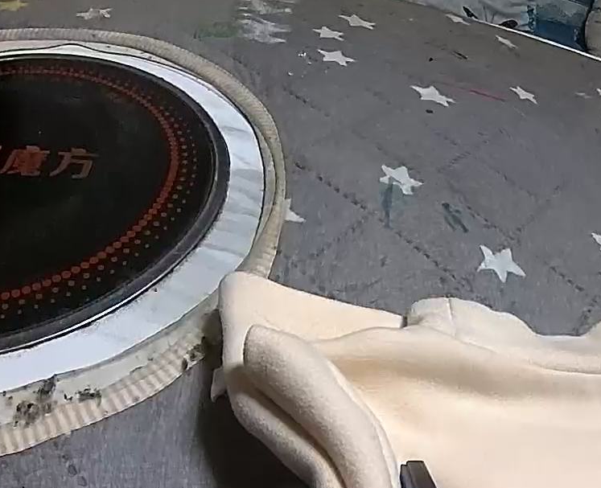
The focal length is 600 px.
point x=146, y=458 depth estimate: 165mm
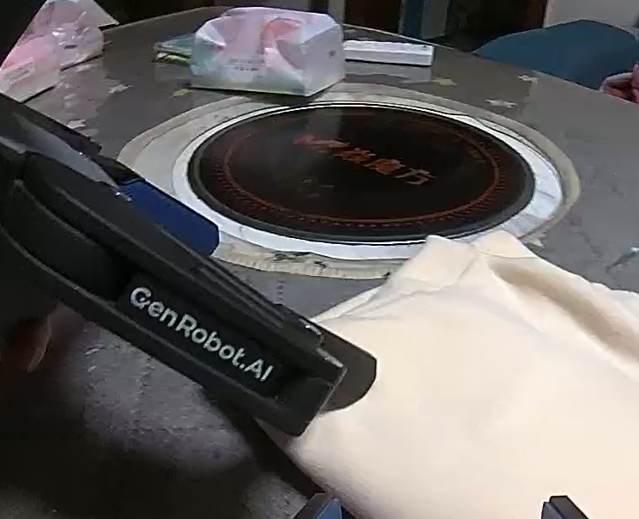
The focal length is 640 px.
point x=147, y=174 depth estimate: 419mm
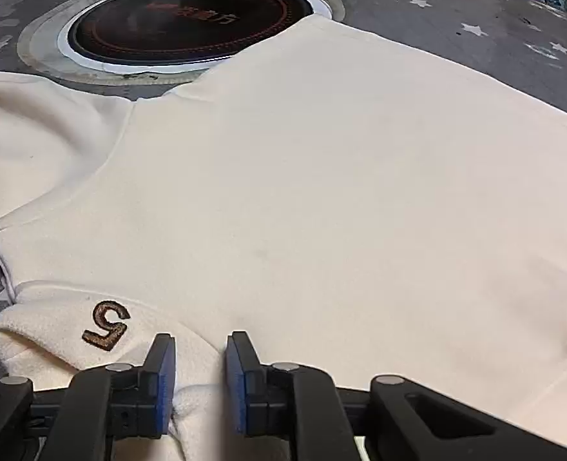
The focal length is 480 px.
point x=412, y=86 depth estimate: 305mm
